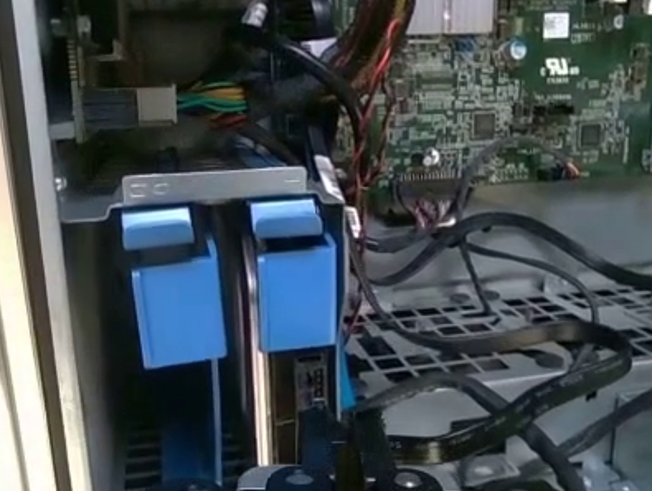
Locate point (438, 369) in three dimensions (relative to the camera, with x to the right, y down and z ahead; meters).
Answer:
(0.044, 0.049, 0.264)

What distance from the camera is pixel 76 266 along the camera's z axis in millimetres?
151

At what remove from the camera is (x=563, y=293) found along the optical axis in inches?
13.99

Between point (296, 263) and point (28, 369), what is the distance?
193 mm

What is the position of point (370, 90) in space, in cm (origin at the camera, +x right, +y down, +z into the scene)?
(1.6, -5.7, 24.3)

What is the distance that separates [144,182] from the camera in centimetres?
15.1

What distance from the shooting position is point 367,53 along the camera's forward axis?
235 millimetres

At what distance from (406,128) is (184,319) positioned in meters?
0.18

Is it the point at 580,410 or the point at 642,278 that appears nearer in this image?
the point at 580,410

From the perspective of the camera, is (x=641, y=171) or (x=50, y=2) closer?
(x=50, y=2)

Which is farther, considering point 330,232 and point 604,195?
point 604,195

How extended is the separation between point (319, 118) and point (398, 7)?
0.05m

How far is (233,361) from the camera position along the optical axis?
0.624 feet

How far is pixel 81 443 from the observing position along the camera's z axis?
0.15 metres

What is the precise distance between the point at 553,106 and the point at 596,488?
0.565 feet

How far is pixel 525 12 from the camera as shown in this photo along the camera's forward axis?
30.9 centimetres

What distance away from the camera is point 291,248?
164 mm

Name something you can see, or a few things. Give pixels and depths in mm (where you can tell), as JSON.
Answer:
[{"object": "disk", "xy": [294, 390], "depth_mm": 179}, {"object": "black wire", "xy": [505, 415]}]
